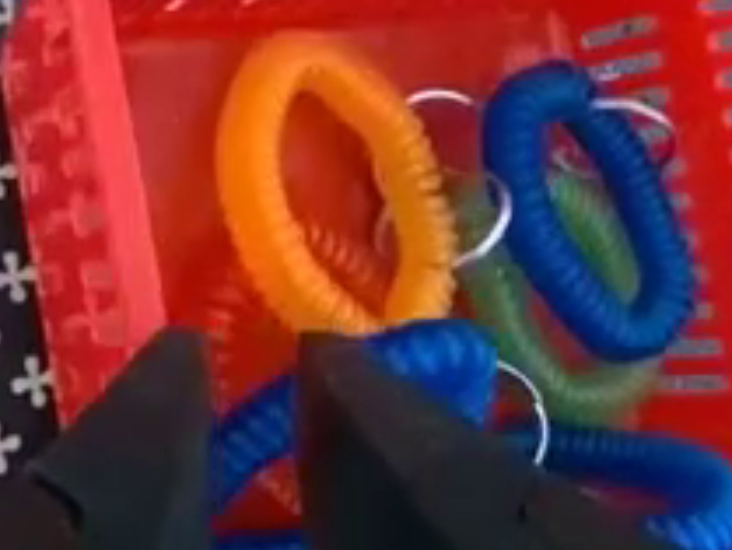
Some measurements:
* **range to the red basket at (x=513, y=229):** 212 mm
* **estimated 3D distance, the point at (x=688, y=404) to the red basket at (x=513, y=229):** 66 mm
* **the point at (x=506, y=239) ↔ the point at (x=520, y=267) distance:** 6 mm
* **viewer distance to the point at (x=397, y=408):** 89 mm
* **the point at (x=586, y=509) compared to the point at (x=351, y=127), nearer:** the point at (x=586, y=509)
